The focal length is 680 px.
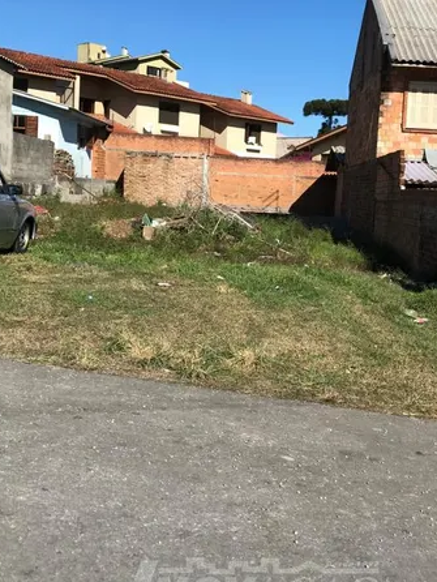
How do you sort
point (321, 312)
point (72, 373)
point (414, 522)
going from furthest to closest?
point (321, 312) → point (72, 373) → point (414, 522)

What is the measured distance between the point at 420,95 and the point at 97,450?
15964 mm

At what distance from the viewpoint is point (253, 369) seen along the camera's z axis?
5.85 metres

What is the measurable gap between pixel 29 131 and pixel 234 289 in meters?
21.1

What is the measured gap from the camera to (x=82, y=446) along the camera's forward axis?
400 cm

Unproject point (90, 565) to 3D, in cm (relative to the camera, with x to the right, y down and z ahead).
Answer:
(-51, 111, 287)

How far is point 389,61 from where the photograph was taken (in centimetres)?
1727

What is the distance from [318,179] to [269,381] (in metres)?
24.8

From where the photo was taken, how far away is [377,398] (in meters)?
5.34

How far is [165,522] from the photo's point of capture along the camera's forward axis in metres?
3.24

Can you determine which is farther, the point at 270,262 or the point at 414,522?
the point at 270,262

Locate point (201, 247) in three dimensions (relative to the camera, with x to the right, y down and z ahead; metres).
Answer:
(-0.36, -0.95, 14.67)

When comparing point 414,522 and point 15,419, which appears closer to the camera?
point 414,522

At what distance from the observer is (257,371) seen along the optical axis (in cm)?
583

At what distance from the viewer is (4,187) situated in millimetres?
10755

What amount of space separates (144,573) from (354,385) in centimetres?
315

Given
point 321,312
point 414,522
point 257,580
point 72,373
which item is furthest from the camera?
point 321,312

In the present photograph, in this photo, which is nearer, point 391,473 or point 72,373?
point 391,473

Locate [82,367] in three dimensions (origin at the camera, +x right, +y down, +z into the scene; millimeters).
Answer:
(-1091, 611, 5615)

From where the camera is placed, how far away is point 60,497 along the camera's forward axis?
3.39 metres

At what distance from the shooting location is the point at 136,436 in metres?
4.22

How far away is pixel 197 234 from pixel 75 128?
1718 cm

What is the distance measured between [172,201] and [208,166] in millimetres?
2240
